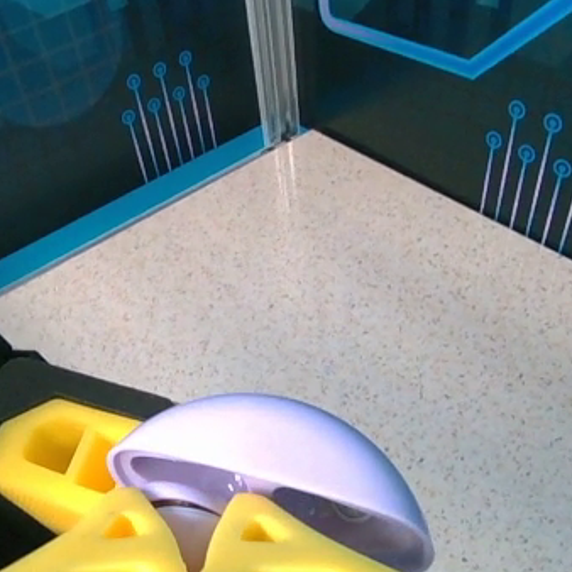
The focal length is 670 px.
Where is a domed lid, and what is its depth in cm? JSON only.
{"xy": [210, 449], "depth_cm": 9.0}
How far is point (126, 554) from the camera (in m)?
0.07
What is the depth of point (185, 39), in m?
0.80
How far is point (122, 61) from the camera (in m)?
0.77
